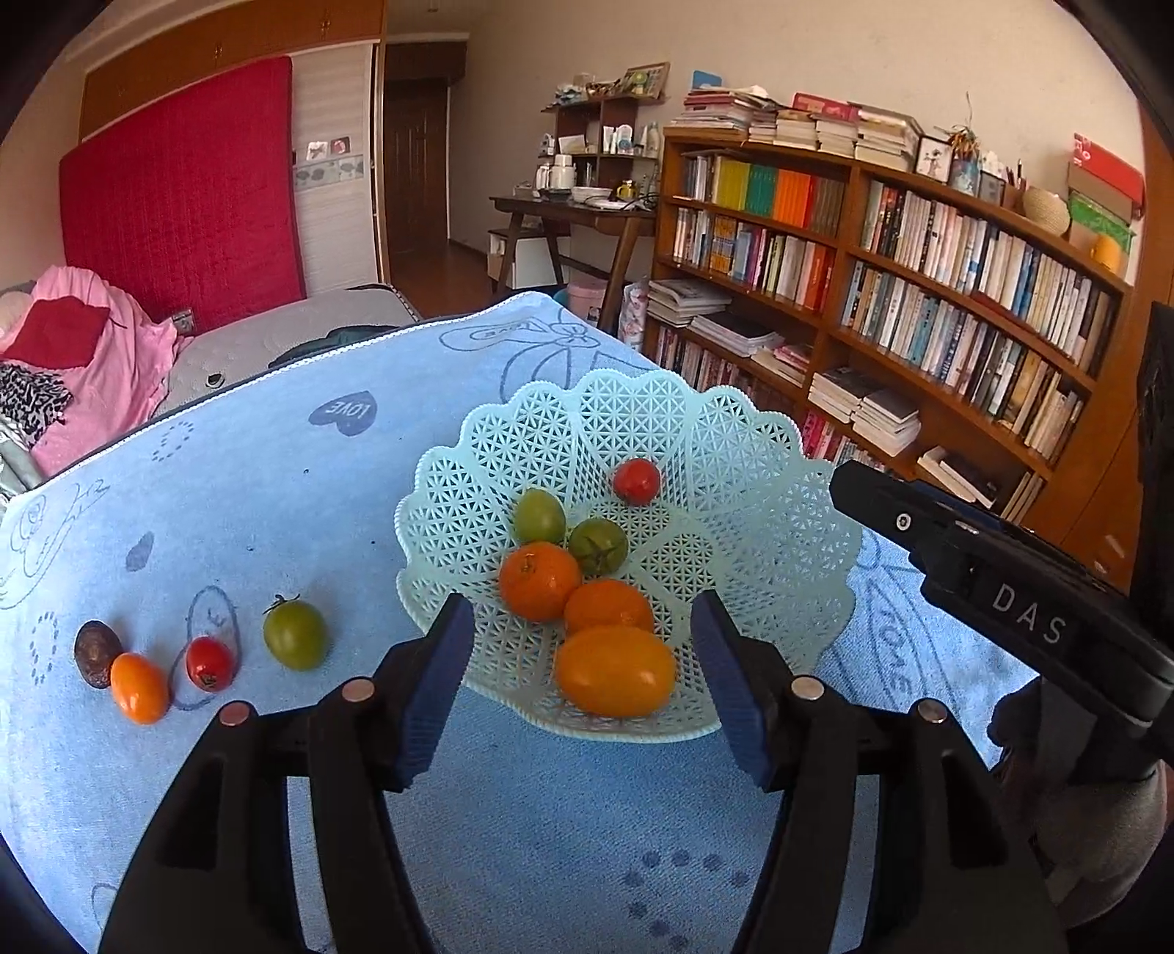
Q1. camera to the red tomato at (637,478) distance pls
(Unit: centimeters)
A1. 26.1

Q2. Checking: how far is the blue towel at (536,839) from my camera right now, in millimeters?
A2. 138

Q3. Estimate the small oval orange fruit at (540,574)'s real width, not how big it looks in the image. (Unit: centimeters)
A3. 3.4

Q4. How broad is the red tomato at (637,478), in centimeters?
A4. 2.7

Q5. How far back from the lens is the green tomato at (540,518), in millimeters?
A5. 237

